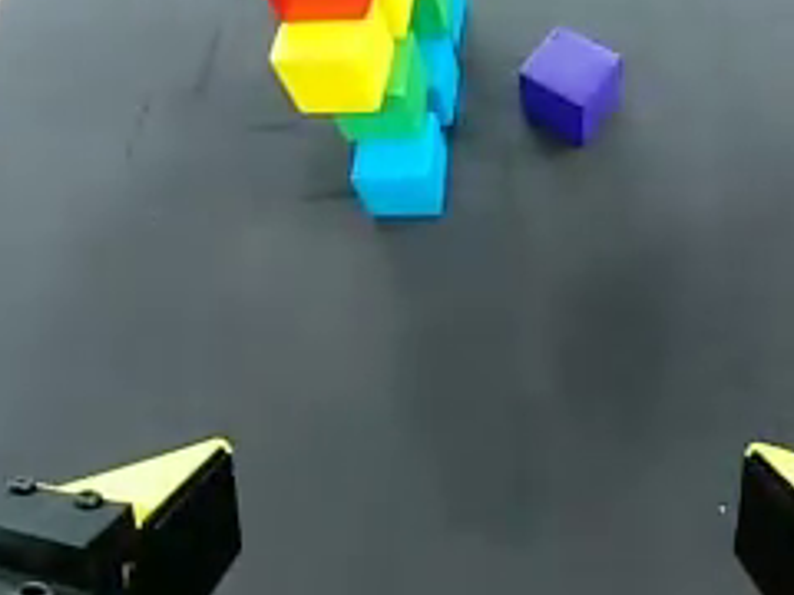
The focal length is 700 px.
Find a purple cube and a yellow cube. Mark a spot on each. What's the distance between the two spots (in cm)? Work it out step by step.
Purple cube: at (567, 77), depth ~ 26.7 cm
Yellow cube: at (332, 67), depth ~ 21.2 cm
Offset in the image plane ~ 8.0 cm
Depth offset = 26.7 - 21.2 = 5.5 cm
Distance = sqrt(offset in the image plane**2 + depth offset**2) = sqrt(8.0**2 + 5.5**2) = 9.7 cm
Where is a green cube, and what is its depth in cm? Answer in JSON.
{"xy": [398, 117], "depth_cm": 24.8}
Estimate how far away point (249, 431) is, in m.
0.25
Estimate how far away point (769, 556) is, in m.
0.09
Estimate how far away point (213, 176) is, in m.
0.30
